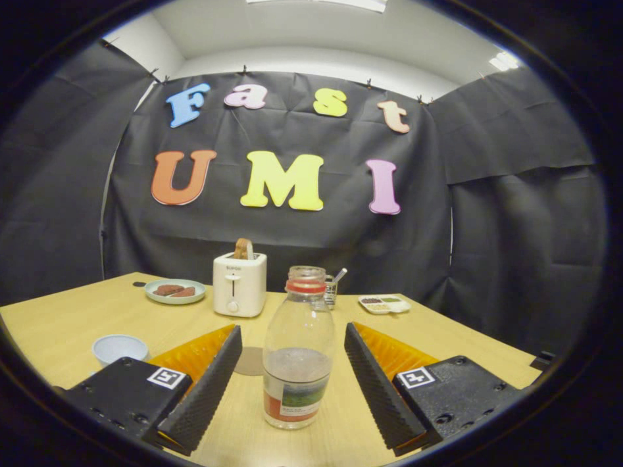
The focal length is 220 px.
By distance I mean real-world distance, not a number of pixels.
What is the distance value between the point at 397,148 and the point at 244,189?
0.804 meters

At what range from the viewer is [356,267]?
89.2 cm

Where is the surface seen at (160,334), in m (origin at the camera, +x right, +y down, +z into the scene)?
(-0.292, 0.226, 0.299)

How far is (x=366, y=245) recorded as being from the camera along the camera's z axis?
2.984ft

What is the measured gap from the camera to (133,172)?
737 millimetres

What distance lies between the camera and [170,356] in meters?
0.074

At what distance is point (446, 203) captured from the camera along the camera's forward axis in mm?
1004

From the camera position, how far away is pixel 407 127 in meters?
1.030

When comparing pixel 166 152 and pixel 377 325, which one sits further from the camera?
pixel 166 152

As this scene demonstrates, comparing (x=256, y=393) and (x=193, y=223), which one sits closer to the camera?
(x=256, y=393)

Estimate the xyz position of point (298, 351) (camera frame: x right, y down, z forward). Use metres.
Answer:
(-0.007, 0.090, 0.123)

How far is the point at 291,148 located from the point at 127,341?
3.152 ft

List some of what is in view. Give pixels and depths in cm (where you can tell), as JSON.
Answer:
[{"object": "round brown coaster", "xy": [250, 362], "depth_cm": 28.1}, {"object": "plate", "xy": [175, 301], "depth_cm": 46.0}, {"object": "clear plastic bottle", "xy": [298, 352]}, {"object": "white toaster", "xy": [239, 284], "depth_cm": 46.6}, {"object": "small white tray", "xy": [383, 304], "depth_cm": 61.1}, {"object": "pale blue cup", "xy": [120, 348]}]

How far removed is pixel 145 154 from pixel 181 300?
870 mm

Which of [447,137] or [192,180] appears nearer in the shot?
[192,180]

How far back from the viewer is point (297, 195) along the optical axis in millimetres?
876

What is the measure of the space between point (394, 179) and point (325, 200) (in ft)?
1.238

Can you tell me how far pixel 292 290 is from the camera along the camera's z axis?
14.7 cm
